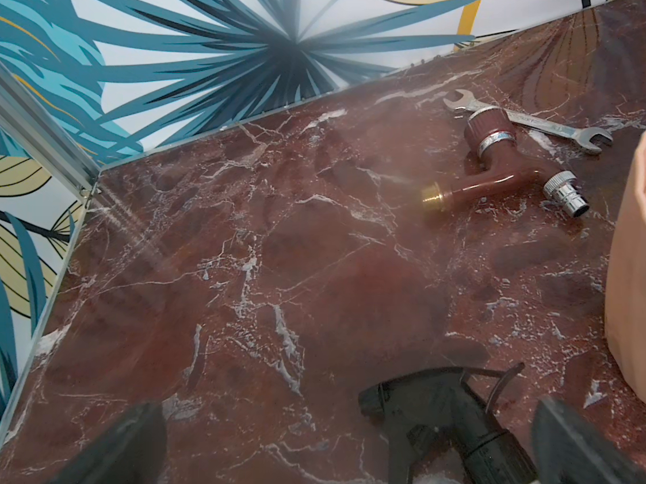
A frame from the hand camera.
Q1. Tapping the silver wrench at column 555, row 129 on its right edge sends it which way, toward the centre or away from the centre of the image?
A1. toward the centre

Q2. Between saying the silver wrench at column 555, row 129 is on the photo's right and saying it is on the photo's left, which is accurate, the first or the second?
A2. the first

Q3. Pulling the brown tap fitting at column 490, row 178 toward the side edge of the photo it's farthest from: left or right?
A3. left

